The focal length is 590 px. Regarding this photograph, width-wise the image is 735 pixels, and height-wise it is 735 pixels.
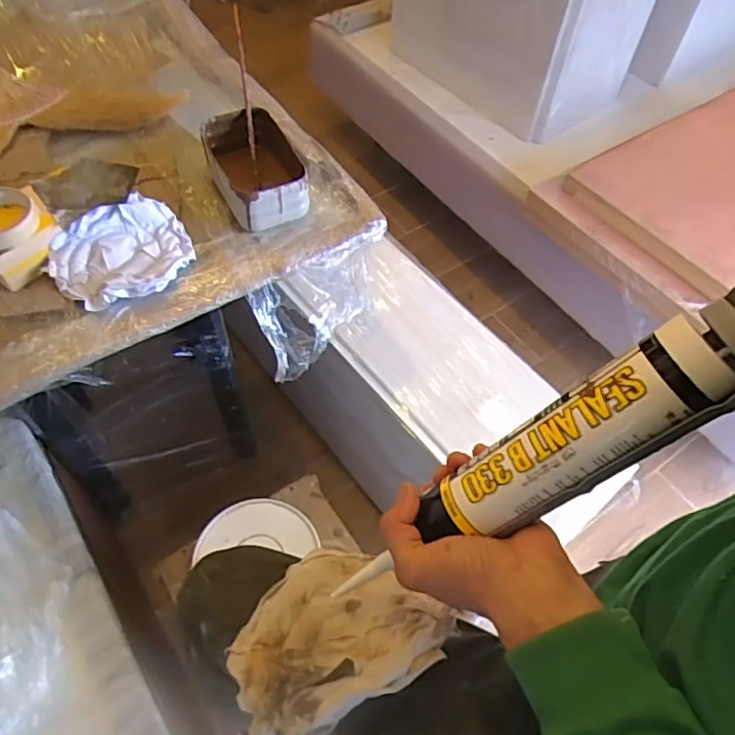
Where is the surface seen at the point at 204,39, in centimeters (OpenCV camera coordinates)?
(-28.6, -57.6, 103.7)

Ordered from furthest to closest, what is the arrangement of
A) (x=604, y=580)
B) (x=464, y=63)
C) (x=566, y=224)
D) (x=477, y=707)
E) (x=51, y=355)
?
(x=464, y=63) → (x=566, y=224) → (x=51, y=355) → (x=604, y=580) → (x=477, y=707)

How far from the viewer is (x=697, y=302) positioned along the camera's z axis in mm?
1117

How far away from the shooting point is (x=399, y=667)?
367mm

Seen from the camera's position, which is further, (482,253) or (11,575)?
(482,253)

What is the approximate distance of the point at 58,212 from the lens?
2.418 ft

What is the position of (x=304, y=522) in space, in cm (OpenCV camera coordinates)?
(-8.9, 21.9, 83.4)

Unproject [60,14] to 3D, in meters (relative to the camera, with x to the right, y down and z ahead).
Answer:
(-0.573, -0.659, 1.104)

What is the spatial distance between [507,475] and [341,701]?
17.3cm

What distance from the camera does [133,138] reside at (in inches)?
35.30

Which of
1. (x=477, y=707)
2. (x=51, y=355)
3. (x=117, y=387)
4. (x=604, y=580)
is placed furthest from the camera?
(x=117, y=387)

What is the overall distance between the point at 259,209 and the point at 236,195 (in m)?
0.034

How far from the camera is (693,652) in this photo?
305 millimetres

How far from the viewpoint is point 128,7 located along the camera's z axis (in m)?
1.083

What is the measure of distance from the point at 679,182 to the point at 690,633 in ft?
4.036

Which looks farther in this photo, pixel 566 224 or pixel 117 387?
pixel 566 224

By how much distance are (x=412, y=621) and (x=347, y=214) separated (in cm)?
57.2

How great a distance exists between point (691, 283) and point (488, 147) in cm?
67.5

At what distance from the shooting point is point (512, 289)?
1.687 m

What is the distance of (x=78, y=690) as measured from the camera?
0.741m

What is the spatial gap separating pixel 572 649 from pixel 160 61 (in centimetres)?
106.9

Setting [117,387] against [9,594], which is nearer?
[9,594]

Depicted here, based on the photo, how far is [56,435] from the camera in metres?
1.022
